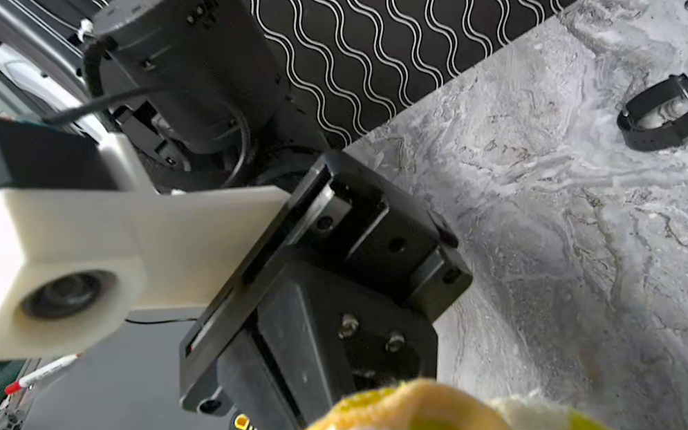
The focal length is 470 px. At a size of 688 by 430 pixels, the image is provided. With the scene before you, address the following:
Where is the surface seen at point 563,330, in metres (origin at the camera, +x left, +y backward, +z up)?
(-0.155, -0.319, -0.075)

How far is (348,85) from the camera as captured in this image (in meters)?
0.699

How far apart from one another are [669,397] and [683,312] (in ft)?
0.178

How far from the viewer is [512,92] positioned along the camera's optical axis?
1.772 feet

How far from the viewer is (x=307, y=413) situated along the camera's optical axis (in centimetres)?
12.6

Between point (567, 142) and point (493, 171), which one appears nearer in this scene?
point (567, 142)

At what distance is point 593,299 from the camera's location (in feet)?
1.049

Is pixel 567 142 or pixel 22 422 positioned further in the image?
pixel 22 422

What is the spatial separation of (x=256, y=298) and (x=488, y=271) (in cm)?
28.4

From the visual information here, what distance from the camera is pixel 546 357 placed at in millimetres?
312

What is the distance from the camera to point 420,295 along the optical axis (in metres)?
0.165

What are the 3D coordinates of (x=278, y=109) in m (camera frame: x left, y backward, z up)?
(0.028, -0.207, 0.043)

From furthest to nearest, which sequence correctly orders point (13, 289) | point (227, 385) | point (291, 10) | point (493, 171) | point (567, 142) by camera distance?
1. point (291, 10)
2. point (493, 171)
3. point (567, 142)
4. point (227, 385)
5. point (13, 289)

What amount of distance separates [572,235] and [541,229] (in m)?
0.027

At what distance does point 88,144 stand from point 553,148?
42.0cm

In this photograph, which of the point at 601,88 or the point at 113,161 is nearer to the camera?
the point at 113,161

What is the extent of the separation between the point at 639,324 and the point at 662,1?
0.384 m

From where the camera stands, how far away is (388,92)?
0.712 metres

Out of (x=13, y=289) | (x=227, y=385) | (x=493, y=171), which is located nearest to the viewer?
(x=13, y=289)

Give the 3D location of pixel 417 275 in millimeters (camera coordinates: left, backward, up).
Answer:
(-27, -165, -20)

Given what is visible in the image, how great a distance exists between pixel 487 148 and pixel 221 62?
1.223ft

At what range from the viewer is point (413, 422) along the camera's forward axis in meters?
0.078

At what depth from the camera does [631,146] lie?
38.4cm
